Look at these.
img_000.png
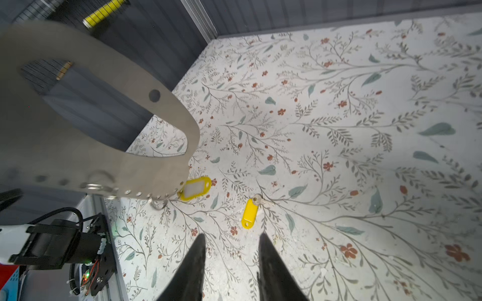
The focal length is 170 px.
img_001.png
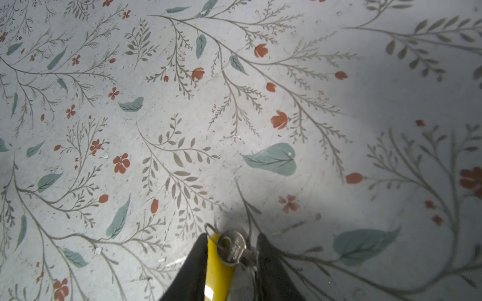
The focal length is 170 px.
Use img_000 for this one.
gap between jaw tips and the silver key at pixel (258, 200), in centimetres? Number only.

20.4

